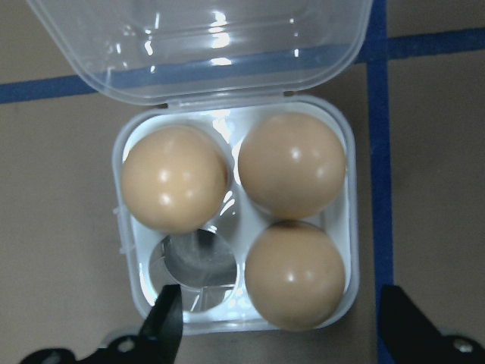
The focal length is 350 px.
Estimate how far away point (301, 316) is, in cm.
13.5
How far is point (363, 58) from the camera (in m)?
0.170
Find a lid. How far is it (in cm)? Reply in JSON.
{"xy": [204, 45], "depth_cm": 17.2}
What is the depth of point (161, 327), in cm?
11.0
